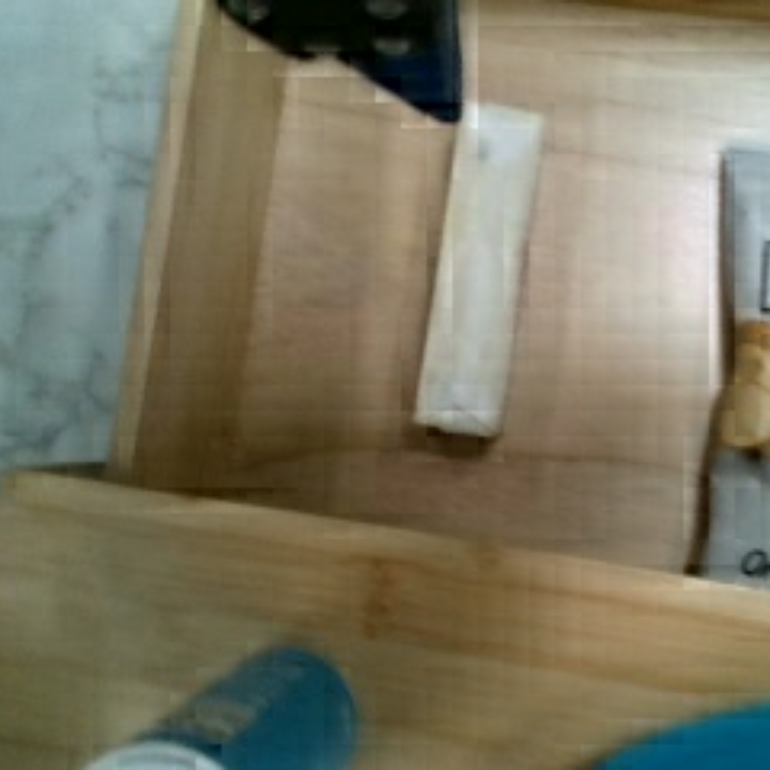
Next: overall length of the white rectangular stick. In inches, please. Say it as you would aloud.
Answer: five inches
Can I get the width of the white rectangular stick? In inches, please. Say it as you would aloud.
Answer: one inch
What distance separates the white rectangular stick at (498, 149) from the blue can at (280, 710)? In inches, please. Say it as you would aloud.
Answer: eight inches
